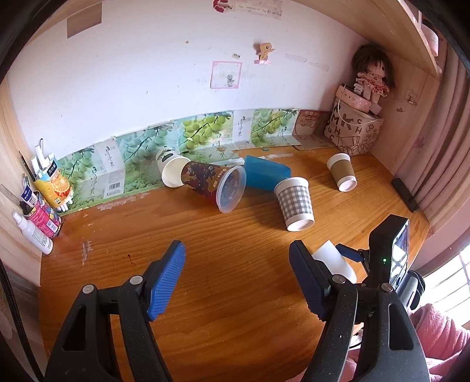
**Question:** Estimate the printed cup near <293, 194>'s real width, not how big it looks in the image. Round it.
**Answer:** 6 cm

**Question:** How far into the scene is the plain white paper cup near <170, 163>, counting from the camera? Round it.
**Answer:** 34 cm

